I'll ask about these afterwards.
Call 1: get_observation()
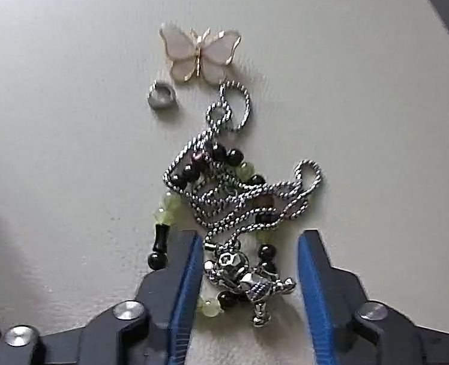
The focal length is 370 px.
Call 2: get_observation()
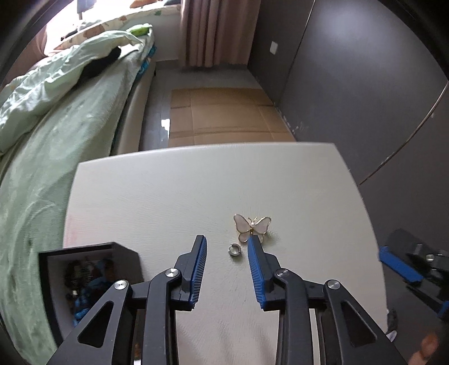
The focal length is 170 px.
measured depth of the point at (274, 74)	92 centimeters.
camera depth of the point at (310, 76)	62 centimeters.
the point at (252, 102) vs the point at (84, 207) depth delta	85 centimeters.
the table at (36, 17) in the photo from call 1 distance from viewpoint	16 centimeters.
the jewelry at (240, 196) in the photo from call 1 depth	16 centimeters.
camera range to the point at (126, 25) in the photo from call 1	17 centimeters.
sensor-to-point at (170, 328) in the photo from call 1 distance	8 centimeters.
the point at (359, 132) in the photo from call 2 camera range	46 centimeters.
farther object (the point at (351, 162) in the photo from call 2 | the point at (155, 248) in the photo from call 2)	The point at (351, 162) in the photo from call 2.
